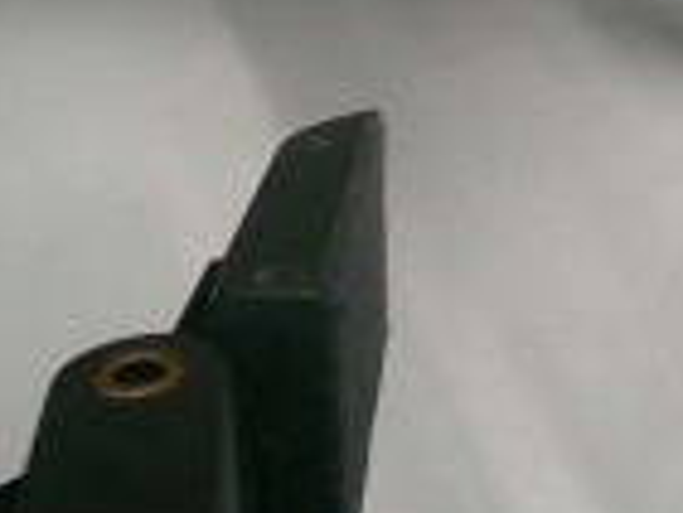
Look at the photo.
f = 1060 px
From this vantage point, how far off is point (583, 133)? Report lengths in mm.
238 mm
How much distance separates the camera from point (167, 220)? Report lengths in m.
0.251 m
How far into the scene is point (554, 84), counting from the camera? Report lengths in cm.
24.4 cm
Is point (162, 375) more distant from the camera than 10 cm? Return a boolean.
False
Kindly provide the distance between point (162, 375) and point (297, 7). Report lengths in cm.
20.7 cm
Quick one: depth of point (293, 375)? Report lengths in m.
0.077 m
